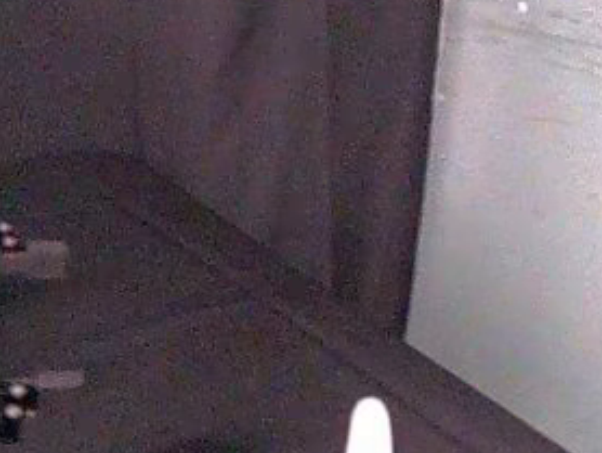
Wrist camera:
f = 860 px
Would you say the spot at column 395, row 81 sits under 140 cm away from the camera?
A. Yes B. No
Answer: A. Yes
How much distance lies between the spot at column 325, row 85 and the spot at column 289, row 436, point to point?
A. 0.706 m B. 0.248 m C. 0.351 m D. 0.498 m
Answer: D. 0.498 m
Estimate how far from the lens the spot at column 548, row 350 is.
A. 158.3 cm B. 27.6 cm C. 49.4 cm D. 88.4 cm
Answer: D. 88.4 cm
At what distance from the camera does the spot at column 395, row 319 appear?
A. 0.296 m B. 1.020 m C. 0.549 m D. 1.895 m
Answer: B. 1.020 m
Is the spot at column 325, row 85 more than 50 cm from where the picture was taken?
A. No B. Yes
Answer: B. Yes
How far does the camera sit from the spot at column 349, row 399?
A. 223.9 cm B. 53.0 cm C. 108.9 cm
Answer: B. 53.0 cm
